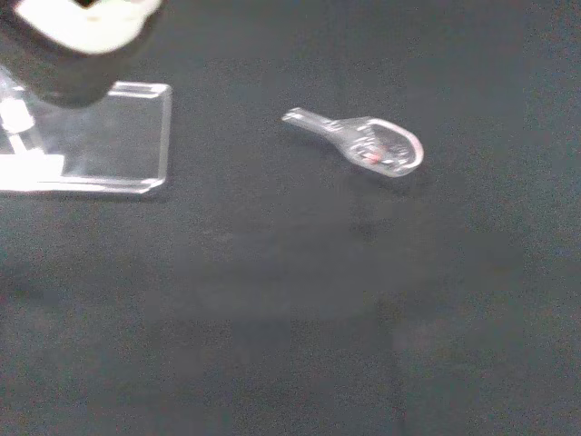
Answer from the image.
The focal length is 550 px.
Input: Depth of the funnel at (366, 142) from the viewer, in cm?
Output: 43.2
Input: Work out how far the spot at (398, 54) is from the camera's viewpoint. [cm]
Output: 50.8
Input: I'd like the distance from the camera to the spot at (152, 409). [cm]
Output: 31.0
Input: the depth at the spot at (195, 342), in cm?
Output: 33.4
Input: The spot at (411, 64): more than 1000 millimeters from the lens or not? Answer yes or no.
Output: no
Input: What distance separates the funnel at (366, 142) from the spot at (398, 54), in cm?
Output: 12.3
